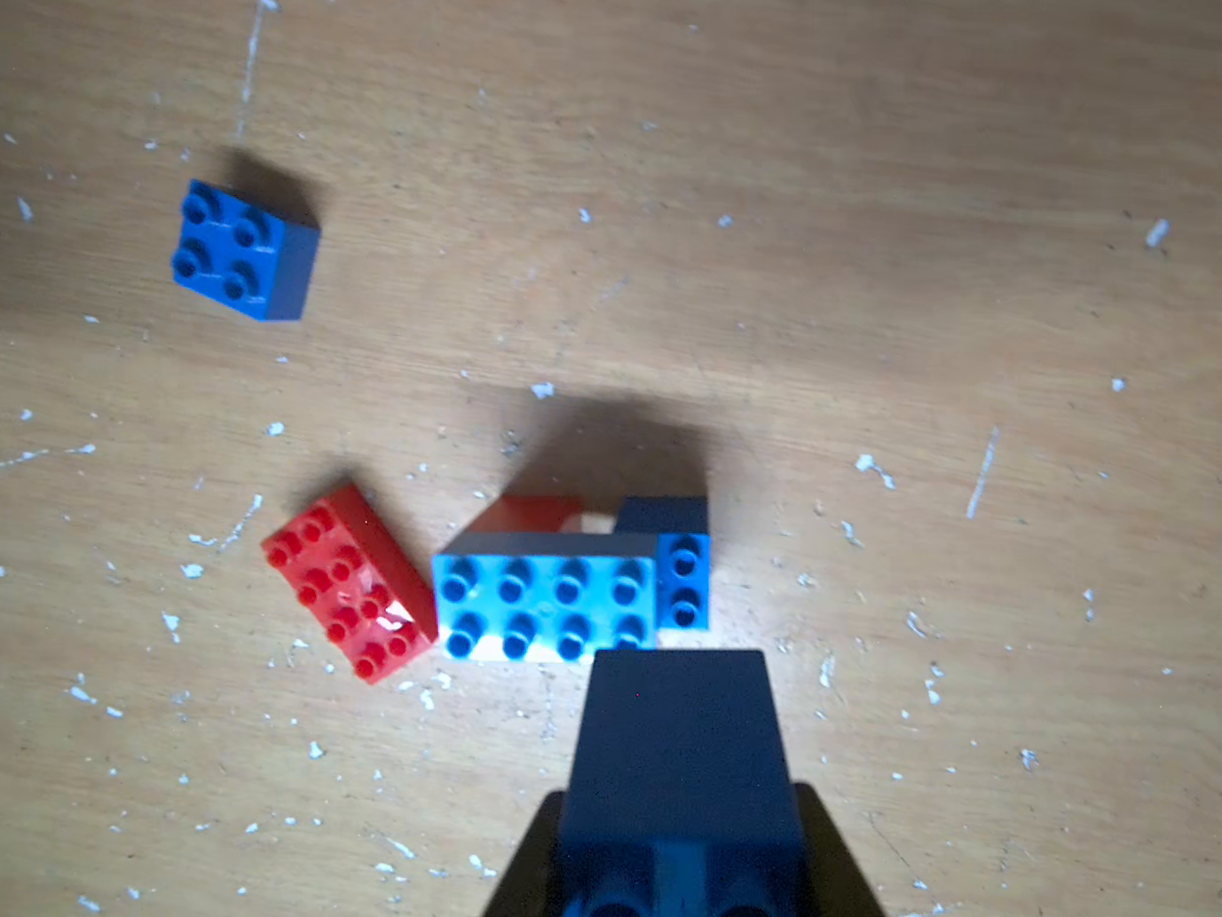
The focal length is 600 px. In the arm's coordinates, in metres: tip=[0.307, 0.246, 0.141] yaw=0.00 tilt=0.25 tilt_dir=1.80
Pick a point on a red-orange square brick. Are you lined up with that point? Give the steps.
Red-orange square brick: at (534, 512)
Spot straight below the gripper: (661, 823)
Gap right in the picture ~ -0.052 m
Gap up in the picture ~ 0.015 m
Picture right, in the arm's axes = (cos(yaw), sin(yaw)) = (cos(0.00), sin(0.00)) = (1.000, 0.000)
Picture up, in the arm's axes = (-sin(yaw), cos(yaw)) = (0.000, 1.000)
Move = gap right * picture right + gap up * picture up = -0.052 * (1.000, 0.000) + 0.015 * (0.000, 1.000) = (-0.052, 0.015) m
Goal = tip + move = (0.307, 0.246) + (-0.052, 0.015) = (0.255, 0.261) m
Length of the move = sqrt((-0.052)**2 + 0.015**2) = 0.054 m
Lined up (within 0.02 m)? 0.054 >= 0.02, so no
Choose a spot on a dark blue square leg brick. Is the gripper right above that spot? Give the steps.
Dark blue square leg brick: at (683, 587)
Spot straight below the gripper: (661, 823)
Gap right in the picture ~ 0.001 m
Gap up in the picture ~ 0.001 m
Picture right, in the arm's axes = (cos(yaw), sin(yaw)) = (cos(0.00), sin(0.00)) = (1.000, 0.000)
Picture up, in the arm's axes = (-sin(yaw), cos(yaw)) = (0.000, 1.000)
Move = gap right * picture right + gap up * picture up = 0.001 * (1.000, 0.000) + 0.001 * (0.000, 1.000) = (0.001, 0.001) m
Goal = tip + move = (0.307, 0.246) + (0.001, 0.001) = (0.308, 0.247) m
Length of the move = sqrt(0.001**2 + 0.001**2) = 0.001 m
Lined up (within 0.02 m)? 0.001 < 0.02, so yes
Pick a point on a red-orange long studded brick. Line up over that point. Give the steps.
Red-orange long studded brick: at (347, 581)
Spot straight below the gripper: (661, 823)
Gap right in the picture ~ -0.119 m
Gap up in the picture ~ -0.008 m (measured parallel to the ground, though from here the point appears above the landing spot)
Picture right, in the arm's axes = (cos(yaw), sin(yaw)) = (cos(0.00), sin(0.00)) = (1.000, 0.000)
Picture up, in the arm's axes = (-sin(yaw), cos(yaw)) = (0.000, 1.000)
Move = gap right * picture right + gap up * picture up = -0.119 * (1.000, 0.000) + (-0.008) * (0.000, 1.000) = (-0.119, -0.008) m
Goal = tip + move = (0.307, 0.246) + (-0.119, -0.008) = (0.188, 0.238) m
Length of the move = sqrt((-0.119)**2 + (-0.008)**2) = 0.119 m
Lined up already (within 0.02 m)? 0.119 >= 0.02, so no
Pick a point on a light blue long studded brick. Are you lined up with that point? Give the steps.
Light blue long studded brick: at (548, 599)
Spot straight below the gripper: (661, 823)
Gap right in the picture ~ -0.037 m
Gap up in the picture ~ 0.004 m
Picture right, in the arm's axes = (cos(yaw), sin(yaw)) = (cos(0.00), sin(0.00)) = (1.000, 0.000)
Picture up, in the arm's axes = (-sin(yaw), cos(yaw)) = (0.000, 1.000)
Move = gap right * picture right + gap up * picture up = -0.037 * (1.000, 0.000) + 0.004 * (0.000, 1.000) = (-0.037, 0.004) m
Goal = tip + move = (0.307, 0.246) + (-0.037, 0.004) = (0.270, 0.250) m
Length of the move = sqrt((-0.037)**2 + 0.004**2) = 0.037 m
Lined up (within 0.02 m)? 0.037 >= 0.02, so no
